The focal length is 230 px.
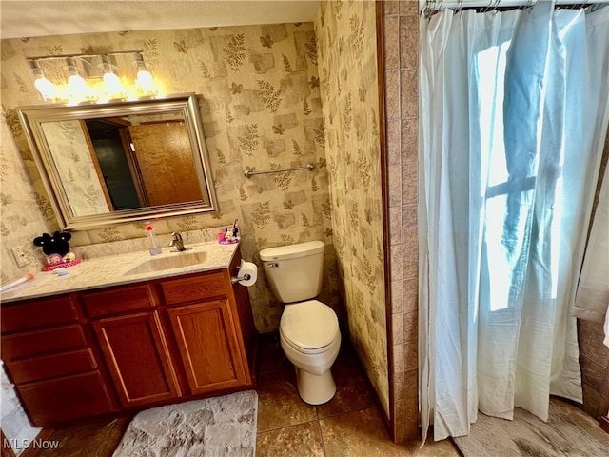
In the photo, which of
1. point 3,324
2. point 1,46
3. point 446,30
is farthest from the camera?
point 1,46

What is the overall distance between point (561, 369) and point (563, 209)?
2.77 ft

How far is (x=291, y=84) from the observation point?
1.61 metres

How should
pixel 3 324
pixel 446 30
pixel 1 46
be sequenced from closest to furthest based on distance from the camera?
pixel 446 30
pixel 3 324
pixel 1 46

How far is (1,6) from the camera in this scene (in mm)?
1143

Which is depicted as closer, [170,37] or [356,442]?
[356,442]

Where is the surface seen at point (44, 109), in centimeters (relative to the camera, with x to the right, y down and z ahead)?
(-162, -74, 146)

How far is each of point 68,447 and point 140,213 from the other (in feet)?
4.45

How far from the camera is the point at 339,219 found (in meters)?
1.61

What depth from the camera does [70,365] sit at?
1.27 metres

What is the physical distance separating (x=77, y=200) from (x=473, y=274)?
2366mm

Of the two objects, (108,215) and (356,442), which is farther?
(108,215)

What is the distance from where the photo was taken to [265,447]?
120 cm

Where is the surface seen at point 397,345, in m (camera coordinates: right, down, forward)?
(0.40, 0.51, 1.02)

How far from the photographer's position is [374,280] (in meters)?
1.09

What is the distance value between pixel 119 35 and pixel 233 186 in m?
1.12

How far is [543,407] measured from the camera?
115 cm

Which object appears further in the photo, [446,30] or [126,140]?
[126,140]

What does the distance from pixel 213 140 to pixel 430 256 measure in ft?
4.98

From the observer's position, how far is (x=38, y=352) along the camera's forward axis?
1234 millimetres

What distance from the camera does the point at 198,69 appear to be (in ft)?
5.04

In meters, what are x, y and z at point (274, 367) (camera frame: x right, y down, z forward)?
(-0.22, 1.01, 1.70)

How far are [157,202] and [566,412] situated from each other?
2.67 meters
